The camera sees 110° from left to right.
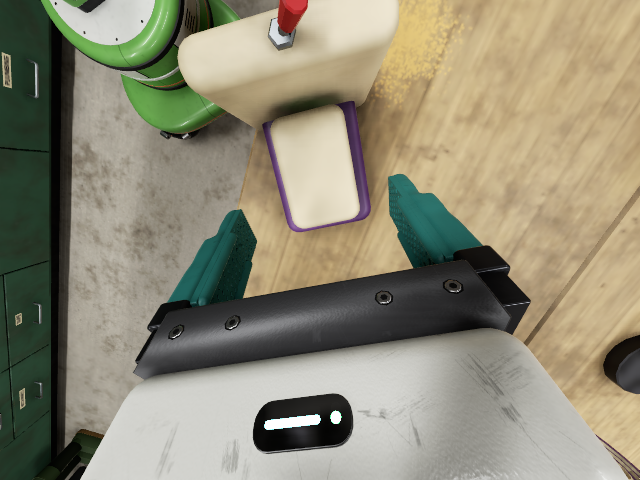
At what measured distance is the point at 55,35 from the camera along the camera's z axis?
1.04 meters

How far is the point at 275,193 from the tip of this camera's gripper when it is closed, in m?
0.18

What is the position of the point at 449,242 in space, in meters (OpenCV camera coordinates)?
(0.048, 0.001, 0.084)

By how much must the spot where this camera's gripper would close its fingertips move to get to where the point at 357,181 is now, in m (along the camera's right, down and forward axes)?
(0.047, -0.051, 0.118)

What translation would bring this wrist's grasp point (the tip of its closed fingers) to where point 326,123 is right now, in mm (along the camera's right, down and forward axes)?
(8, -87, 55)

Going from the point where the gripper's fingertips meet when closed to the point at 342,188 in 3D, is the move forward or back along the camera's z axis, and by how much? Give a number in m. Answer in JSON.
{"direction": "forward", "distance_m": 0.071}

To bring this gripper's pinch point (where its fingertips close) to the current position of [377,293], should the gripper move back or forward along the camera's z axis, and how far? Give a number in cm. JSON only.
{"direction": "back", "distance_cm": 9.0}

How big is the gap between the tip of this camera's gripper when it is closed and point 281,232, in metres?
0.19

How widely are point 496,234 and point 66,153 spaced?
1.88 metres

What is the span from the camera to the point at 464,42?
26.1 centimetres

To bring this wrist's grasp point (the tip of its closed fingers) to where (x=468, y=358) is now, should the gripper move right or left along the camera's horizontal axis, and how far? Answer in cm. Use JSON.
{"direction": "right", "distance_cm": 3.1}

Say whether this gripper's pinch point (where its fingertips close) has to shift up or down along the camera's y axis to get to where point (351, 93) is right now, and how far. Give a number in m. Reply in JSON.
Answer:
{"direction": "up", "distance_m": 0.126}

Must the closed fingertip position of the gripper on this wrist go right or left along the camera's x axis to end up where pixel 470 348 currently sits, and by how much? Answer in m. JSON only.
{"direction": "right", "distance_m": 0.033}

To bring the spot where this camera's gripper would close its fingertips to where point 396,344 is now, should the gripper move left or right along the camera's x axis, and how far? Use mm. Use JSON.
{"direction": "right", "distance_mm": 19}

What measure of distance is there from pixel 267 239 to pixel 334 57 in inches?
9.45

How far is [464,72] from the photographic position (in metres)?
0.27

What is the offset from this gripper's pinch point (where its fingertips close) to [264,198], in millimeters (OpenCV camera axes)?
(-77, -40, 169)

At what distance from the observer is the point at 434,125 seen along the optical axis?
286 millimetres

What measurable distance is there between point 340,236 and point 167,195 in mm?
1280

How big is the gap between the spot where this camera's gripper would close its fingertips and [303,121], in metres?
0.11
